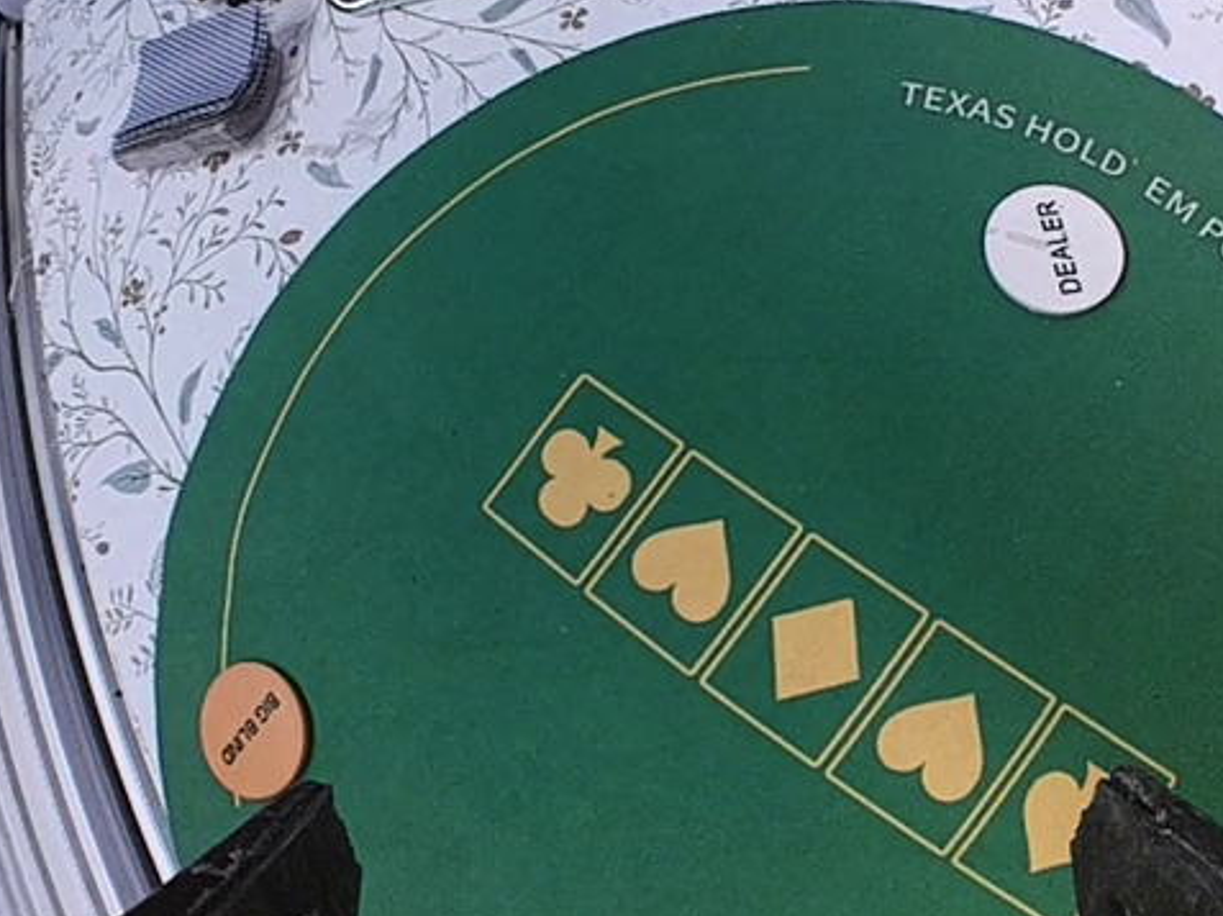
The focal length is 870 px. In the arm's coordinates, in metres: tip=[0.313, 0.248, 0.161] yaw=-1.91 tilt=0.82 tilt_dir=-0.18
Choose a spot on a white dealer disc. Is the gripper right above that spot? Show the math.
White dealer disc: at (1055, 252)
Going straight down, the gripper lands at: (805, 761)
Error right in the image: about 0.091 m
Error up in the image: about 0.150 m
Image right, in the arm's axes = (cos(yaw), sin(yaw)) = (cos(-1.91), sin(-1.91)) = (-0.333, -0.943)
Image up, in the arm's axes = (-sin(yaw), cos(yaw)) = (0.943, -0.333)
Move = error right * image right + error up * image up = 0.091 * (-0.333, -0.943) + 0.150 * (0.943, -0.333) = (0.111, -0.136) m
Target = tip + move = (0.313, 0.248) + (0.111, -0.136) = (0.424, 0.112) m
Distance to move = sqrt(0.111^2 + (-0.136)^2) = 0.176 m
Lined up (within 0.02 m)? 0.176 >= 0.02, so no
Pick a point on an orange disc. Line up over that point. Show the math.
Orange disc: at (252, 717)
Going straight down, the gripper lands at: (805, 761)
Error right in the image: about -0.188 m
Error up in the image: about 0.008 m
Image right, in the arm's axes = (cos(yaw), sin(yaw)) = (cos(-1.91), sin(-1.91)) = (-0.333, -0.943)
Image up, in the arm's axes = (-sin(yaw), cos(yaw)) = (0.943, -0.333)
Move = error right * image right + error up * image up = -0.188 * (-0.333, -0.943) + 0.008 * (0.943, -0.333) = (0.070, 0.175) m
Target = tip + move = (0.313, 0.248) + (0.070, 0.175) = (0.383, 0.423) m
Distance to move = sqrt(0.070^2 + 0.175^2) = 0.188 m
Lined up before the move (within 0.02 m)? 0.188 >= 0.02, so no
